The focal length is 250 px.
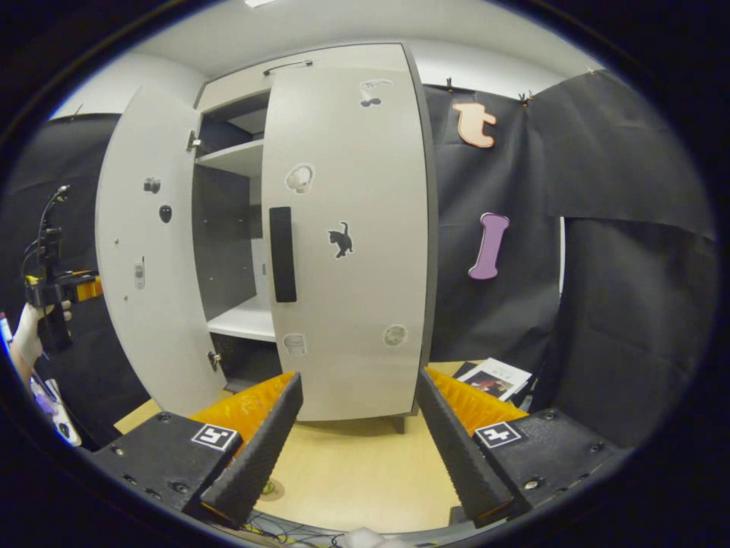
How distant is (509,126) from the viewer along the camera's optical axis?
73.8 centimetres

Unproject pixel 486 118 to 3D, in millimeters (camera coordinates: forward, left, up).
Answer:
(745, -531, 761)

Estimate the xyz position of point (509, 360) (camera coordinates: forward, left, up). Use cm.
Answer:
(95.5, -69.9, -46.2)

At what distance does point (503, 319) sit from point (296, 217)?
97.3 centimetres

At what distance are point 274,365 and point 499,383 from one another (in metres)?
0.643

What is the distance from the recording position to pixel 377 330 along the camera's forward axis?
38.6 cm

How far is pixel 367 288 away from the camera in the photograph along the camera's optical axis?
14.56 inches

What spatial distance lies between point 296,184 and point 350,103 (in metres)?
0.189

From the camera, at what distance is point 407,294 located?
1.256 ft

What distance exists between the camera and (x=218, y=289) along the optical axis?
21.27 inches

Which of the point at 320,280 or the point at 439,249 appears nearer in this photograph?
the point at 320,280

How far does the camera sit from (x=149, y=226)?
1.001 ft

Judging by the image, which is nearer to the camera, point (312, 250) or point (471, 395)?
point (471, 395)

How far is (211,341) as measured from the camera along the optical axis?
0.487 metres

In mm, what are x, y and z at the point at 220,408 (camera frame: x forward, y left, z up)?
(85, 69, -73)

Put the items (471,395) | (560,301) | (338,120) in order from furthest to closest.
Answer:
(560,301) > (338,120) > (471,395)

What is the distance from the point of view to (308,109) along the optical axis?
1.008ft

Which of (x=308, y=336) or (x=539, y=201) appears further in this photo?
(x=539, y=201)

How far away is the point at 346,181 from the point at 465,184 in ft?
2.271

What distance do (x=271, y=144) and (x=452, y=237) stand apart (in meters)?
0.743

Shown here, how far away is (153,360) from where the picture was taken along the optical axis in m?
0.297

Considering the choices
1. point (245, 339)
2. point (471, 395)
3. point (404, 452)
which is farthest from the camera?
point (245, 339)

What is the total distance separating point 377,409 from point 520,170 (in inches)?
42.77
